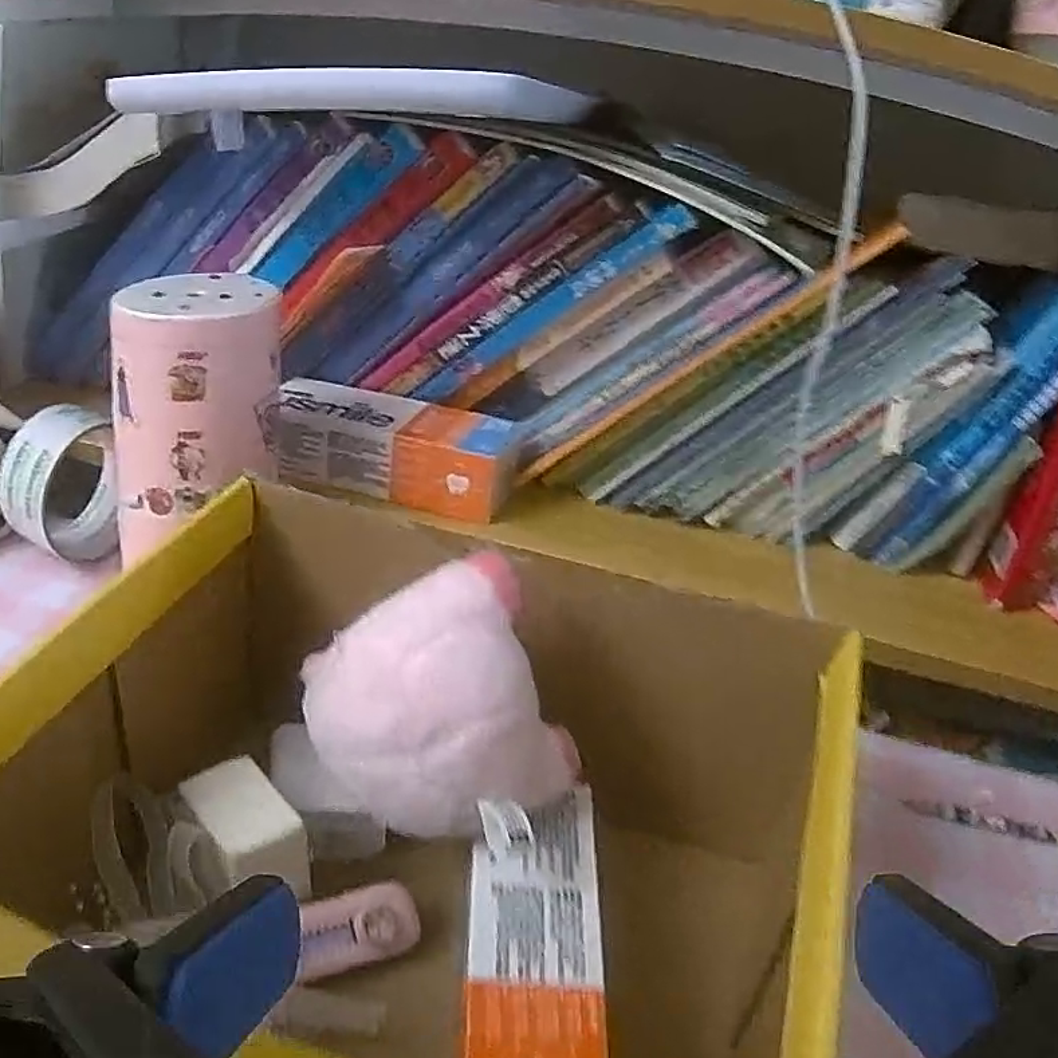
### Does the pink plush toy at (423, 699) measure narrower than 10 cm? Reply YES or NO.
YES.

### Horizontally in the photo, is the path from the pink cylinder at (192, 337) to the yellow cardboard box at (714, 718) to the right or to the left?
Right.

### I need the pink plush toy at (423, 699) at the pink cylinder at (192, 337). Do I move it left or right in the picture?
Left.

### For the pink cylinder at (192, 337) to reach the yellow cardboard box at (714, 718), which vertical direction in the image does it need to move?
Down.

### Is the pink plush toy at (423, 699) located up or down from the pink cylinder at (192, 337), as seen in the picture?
Down.

